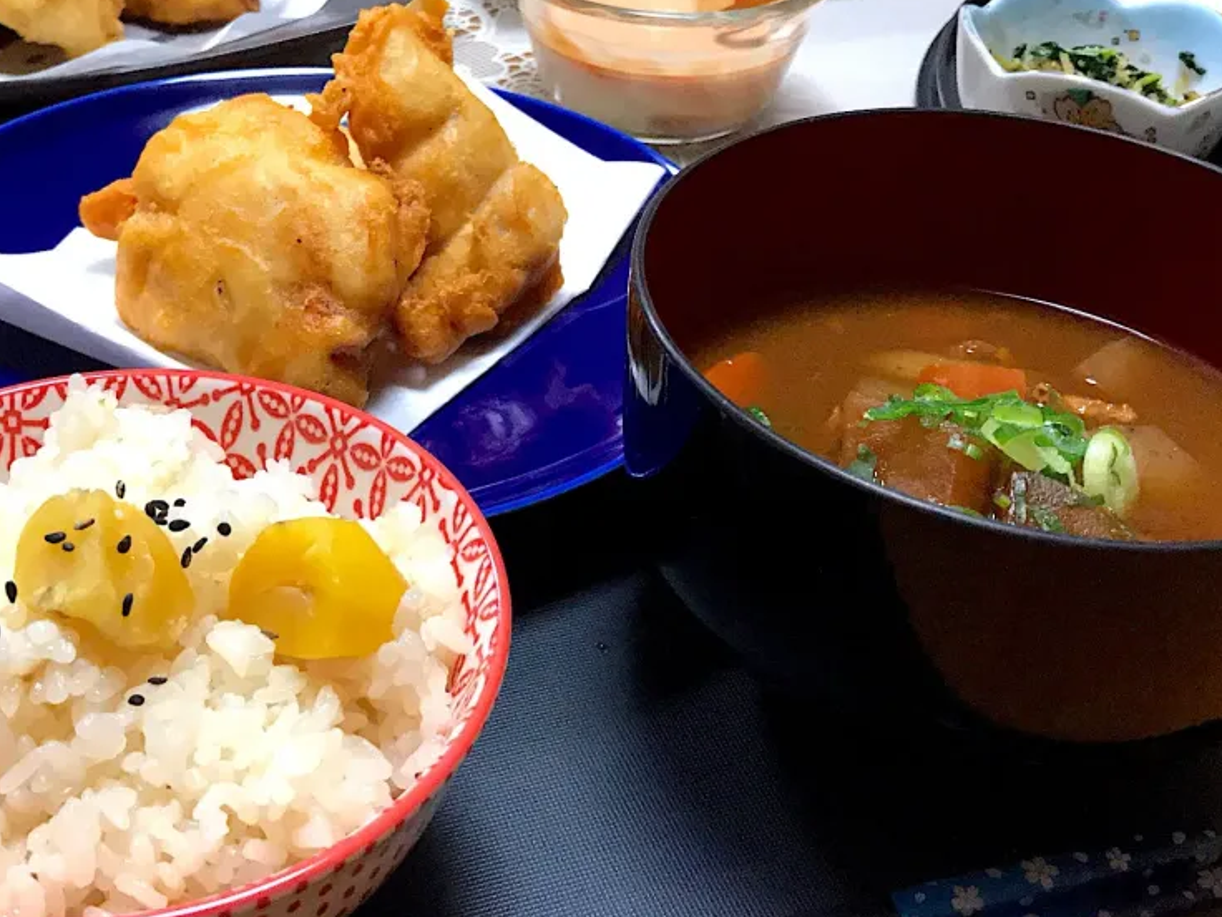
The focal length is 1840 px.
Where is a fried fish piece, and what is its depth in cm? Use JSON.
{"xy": [444, 175], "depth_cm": 44.3}
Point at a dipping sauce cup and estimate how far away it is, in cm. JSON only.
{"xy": [648, 5], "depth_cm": 56.2}
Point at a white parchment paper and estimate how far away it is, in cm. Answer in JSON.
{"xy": [90, 261], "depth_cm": 45.3}
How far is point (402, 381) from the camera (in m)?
0.435
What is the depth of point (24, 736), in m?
0.308
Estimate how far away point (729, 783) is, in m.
0.344
